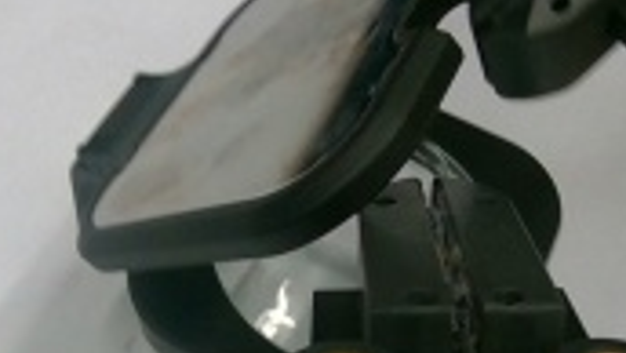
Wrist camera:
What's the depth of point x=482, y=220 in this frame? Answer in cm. Maybe 10.7cm.
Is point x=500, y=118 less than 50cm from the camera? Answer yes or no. Yes
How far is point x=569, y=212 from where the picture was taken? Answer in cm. 26.3cm or so.
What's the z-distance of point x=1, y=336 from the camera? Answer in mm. Approximately 223mm.
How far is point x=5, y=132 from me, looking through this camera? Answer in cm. Depth: 26.2cm.
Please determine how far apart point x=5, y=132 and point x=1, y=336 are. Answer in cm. That's roughly 7.1cm.
